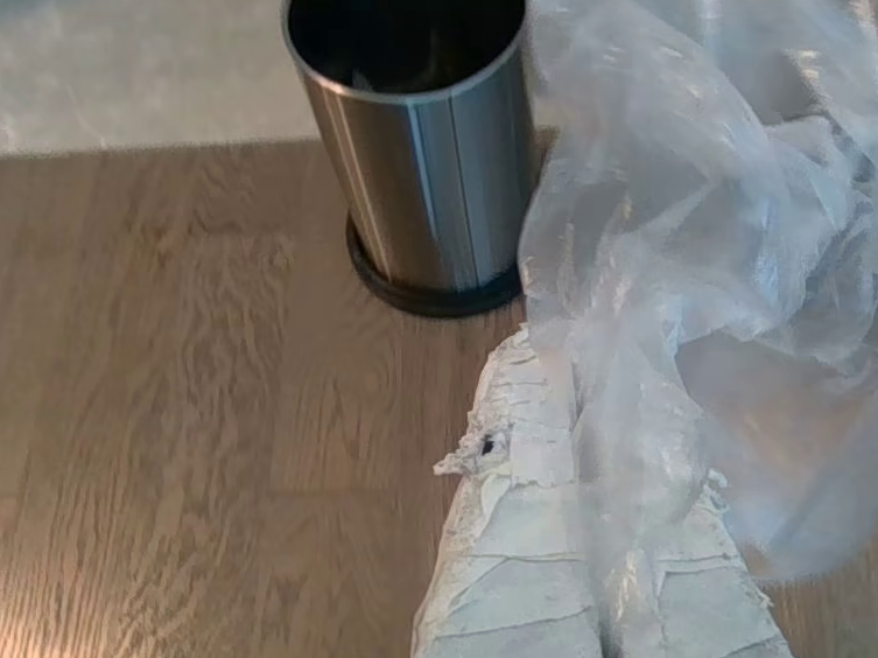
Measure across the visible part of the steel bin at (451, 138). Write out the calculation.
Real size ≈ 17.4 cm
Endpoints: (326, 149), (532, 132)
Size in the image = √((532 − 326)² + (149 − 132)²) = 207 px
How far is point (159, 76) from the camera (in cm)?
96.4
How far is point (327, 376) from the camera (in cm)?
78.4
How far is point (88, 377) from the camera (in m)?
0.798
